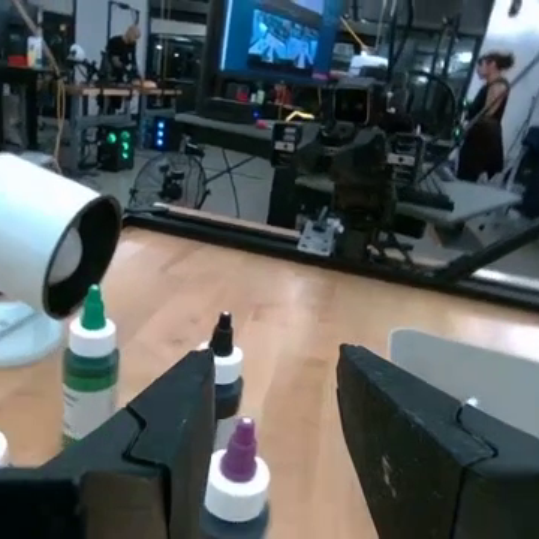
The purple-capped bottle at (x=237, y=464) within 0.053 m of the fingers' ends? (Y/N)
N
